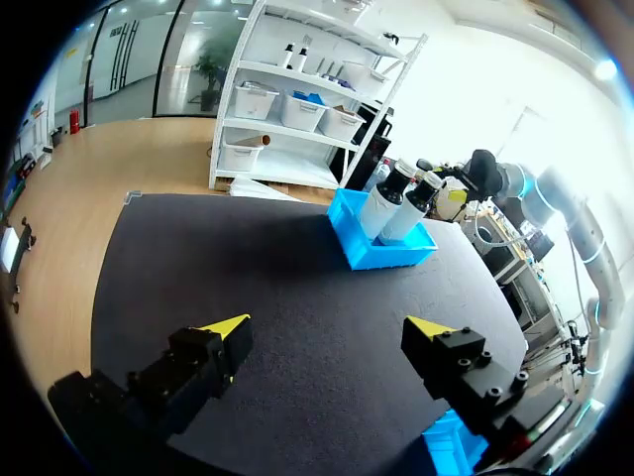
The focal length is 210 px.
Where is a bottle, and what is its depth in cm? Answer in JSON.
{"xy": [383, 200], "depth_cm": 37.2}
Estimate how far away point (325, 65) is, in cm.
121.0
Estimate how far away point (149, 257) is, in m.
0.23
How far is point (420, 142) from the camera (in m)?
2.11
